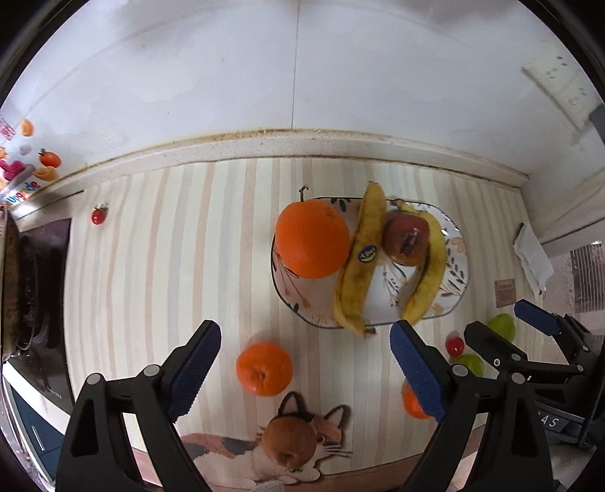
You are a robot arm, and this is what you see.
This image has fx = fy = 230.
Q: Find the distance between the surface at x=203, y=427 and the camera. Reply in plain English.
A: Measured from the camera, the surface at x=203, y=427 is 23.2 cm away.
Q: Find the distance between the surface at x=288, y=241 and the camera. Reply in plain English.
A: Measured from the camera, the surface at x=288, y=241 is 22.3 cm away.
Q: Find the distance between the surface at x=400, y=80 and the camera. Reply in plain English.
A: Measured from the camera, the surface at x=400, y=80 is 19.1 cm away.
Q: Find the distance between the surface at x=420, y=187 and the camera. Reply in plain English.
A: Measured from the camera, the surface at x=420, y=187 is 33.2 cm away.
